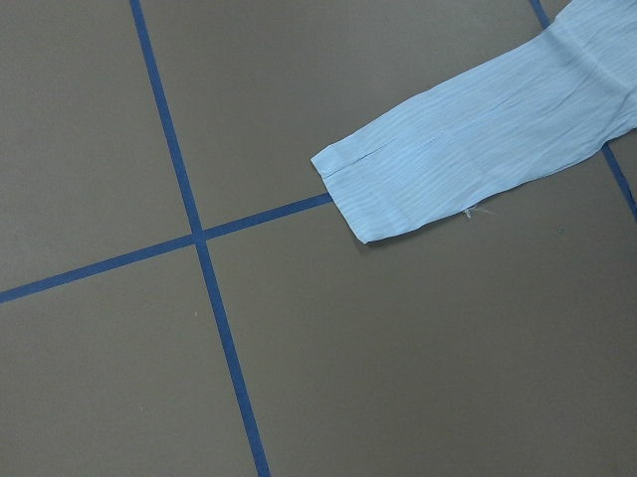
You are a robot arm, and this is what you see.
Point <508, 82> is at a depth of 46.5cm.
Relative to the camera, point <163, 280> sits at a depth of 42.4cm.
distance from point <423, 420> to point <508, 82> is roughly 33.7cm
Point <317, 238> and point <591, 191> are 26.7cm apart.
